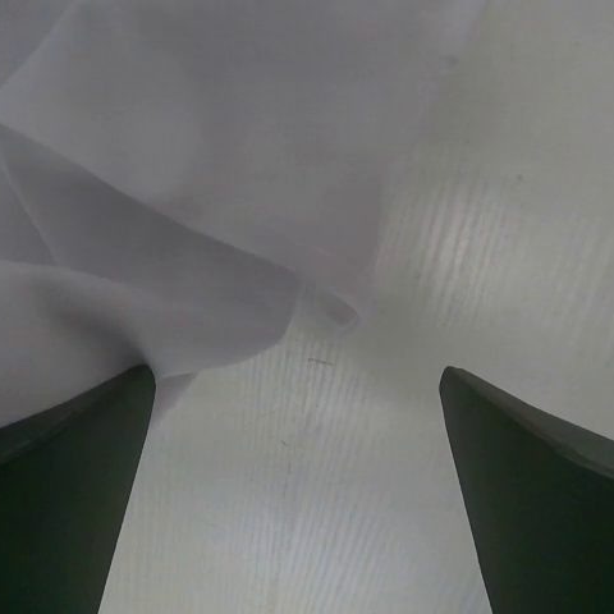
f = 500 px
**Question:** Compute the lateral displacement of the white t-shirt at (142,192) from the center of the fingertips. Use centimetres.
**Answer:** 5.6 cm left

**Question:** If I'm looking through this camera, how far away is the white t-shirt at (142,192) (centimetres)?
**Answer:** 18.4 cm

